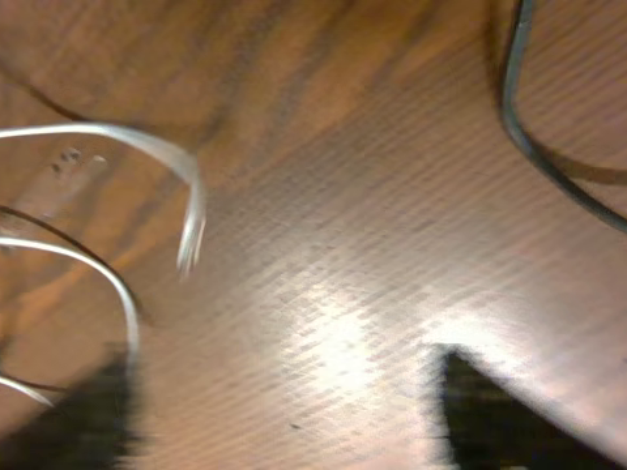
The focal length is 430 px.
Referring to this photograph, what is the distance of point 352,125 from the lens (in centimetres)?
15.9

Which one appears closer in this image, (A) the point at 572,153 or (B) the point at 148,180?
(A) the point at 572,153

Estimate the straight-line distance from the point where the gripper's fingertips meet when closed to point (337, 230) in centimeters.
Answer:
8.9

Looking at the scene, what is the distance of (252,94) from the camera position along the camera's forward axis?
15.8 centimetres

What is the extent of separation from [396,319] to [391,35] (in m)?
0.112

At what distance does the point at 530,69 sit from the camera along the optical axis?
146 millimetres

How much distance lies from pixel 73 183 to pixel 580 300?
21.6cm

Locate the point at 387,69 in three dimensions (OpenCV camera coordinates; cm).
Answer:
(2.6, -5.8, 15.1)

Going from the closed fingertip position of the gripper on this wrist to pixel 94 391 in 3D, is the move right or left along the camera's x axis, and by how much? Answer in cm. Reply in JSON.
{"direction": "left", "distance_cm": 3.5}

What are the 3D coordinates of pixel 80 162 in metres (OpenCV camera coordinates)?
(-0.101, -0.032, 0.175)

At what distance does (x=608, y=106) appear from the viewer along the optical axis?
0.487 ft

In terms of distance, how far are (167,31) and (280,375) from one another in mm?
157

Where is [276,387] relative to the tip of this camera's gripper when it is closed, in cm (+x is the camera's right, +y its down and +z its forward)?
(-1.0, 4.0, 11.2)

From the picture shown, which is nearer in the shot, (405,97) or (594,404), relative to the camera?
(405,97)

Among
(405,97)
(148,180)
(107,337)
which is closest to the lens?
(405,97)

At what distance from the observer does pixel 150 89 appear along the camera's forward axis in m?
0.161

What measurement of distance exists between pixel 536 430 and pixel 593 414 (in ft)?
0.524

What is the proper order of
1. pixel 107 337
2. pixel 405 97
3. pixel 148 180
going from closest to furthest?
pixel 405 97 → pixel 148 180 → pixel 107 337

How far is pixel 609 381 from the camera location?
0.186m

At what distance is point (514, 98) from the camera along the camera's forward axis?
15.0cm

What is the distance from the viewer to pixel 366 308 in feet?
0.609

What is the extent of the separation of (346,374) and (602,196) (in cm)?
12.4

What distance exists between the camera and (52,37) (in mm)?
157

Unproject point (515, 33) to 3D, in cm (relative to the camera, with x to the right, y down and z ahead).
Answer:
(6.5, -6.6, 14.3)

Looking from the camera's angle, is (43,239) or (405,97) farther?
(43,239)

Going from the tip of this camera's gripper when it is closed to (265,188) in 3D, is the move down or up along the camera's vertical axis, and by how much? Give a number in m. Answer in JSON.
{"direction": "up", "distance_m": 0.053}

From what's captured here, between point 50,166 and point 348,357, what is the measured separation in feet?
0.520
